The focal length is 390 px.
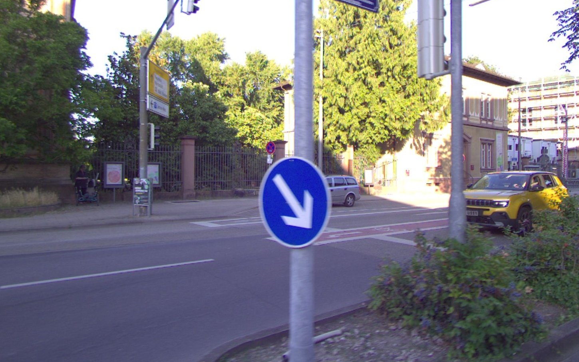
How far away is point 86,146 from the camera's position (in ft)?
49.3

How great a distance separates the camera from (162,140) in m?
21.0

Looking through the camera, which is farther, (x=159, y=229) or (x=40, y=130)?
(x=40, y=130)

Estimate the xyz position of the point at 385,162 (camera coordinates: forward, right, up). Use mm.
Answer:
(30618, 7404, 1373)

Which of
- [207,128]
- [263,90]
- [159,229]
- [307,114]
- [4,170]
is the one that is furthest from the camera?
[263,90]

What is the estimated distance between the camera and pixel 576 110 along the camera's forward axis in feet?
240

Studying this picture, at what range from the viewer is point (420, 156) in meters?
30.9

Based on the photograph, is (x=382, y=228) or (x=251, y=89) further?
(x=251, y=89)

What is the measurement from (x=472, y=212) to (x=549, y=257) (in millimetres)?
5070

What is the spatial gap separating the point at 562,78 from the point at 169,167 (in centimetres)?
7993

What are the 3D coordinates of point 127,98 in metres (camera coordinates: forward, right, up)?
(23.26, -9.68, 4.73)

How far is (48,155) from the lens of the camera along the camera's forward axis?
1486 centimetres

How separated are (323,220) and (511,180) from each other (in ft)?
37.2

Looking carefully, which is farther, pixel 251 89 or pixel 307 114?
pixel 251 89

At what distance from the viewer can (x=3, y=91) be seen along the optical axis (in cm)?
1134

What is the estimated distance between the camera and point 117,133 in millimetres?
20728

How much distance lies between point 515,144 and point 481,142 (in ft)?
21.3

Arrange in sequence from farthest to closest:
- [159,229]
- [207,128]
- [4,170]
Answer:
[207,128] → [4,170] → [159,229]

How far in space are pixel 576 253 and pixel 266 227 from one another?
706 cm

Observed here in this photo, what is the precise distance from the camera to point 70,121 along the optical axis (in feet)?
46.2

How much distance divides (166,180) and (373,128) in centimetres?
1348

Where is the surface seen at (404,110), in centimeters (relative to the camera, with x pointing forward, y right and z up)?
(2448, 718, 420)

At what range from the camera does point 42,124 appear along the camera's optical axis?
15.6 m
